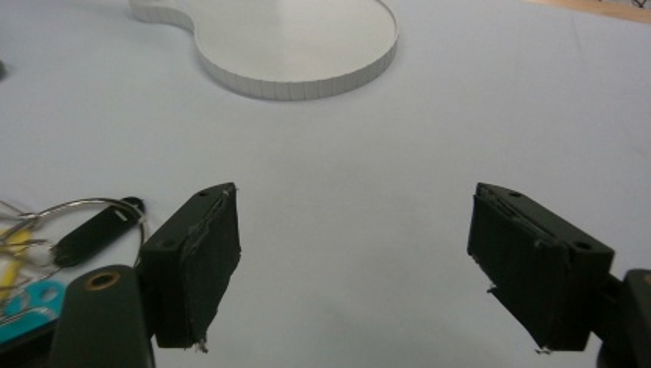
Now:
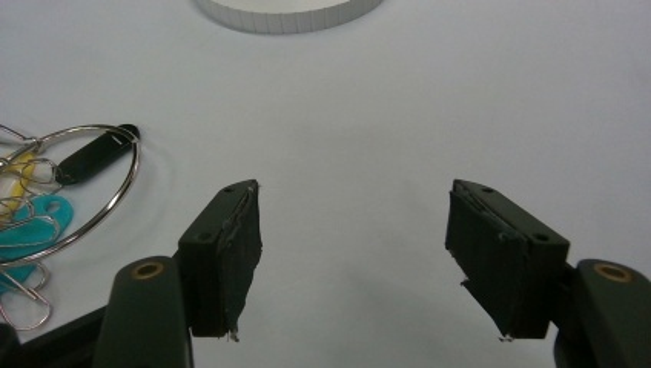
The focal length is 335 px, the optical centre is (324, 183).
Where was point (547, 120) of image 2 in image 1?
[558, 192]
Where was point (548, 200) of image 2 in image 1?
hidden
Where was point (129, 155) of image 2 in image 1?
[134, 233]
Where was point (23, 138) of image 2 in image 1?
[20, 214]
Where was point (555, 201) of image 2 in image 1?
hidden
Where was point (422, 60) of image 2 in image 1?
[430, 129]
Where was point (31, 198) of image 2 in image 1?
[25, 285]
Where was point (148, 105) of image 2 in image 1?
[154, 175]
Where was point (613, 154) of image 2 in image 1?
[628, 228]
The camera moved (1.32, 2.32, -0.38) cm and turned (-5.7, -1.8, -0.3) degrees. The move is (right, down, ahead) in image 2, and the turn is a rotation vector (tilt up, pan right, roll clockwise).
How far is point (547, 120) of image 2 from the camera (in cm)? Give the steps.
Same point in image 1: (558, 192)
Lens distortion: small
With the camera's turn undone = (558, 192) rotated by (5.7, 1.8, 0.3) degrees = (575, 160)
Shift in y = 160 − 120 = 40 px
Pixels from centre = 160 − 183 = -23 px
Depth = (focal length × move down − pixels from centre × move ahead) ÷ shift = (335 × 2.32 − (-23) × (-0.38)) ÷ 40 = (777.2 − 8.74) ÷ 40 = 768.46 ÷ 40 = 19.2 cm
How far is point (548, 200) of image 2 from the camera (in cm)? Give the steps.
Same point in image 1: hidden, so can't triangulate
Estimated depth ≈ 16.4 cm
